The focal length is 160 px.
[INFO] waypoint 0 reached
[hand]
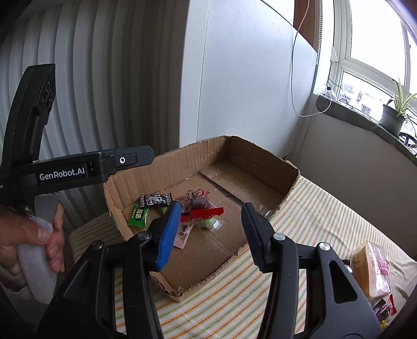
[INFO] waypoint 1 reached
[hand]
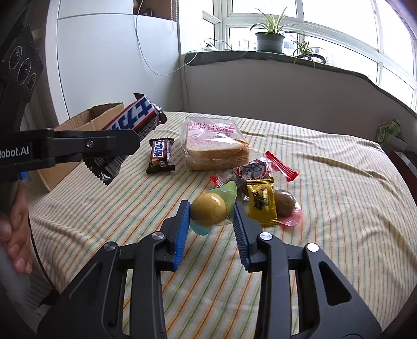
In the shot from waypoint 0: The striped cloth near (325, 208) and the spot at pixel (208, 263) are 10 inches apart.
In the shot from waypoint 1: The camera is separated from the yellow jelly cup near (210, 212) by 4 inches.
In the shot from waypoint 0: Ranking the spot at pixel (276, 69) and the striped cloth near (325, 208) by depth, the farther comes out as the spot at pixel (276, 69).
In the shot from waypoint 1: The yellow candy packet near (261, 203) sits 5 inches from the camera.
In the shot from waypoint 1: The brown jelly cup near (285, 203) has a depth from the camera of 5 inches.
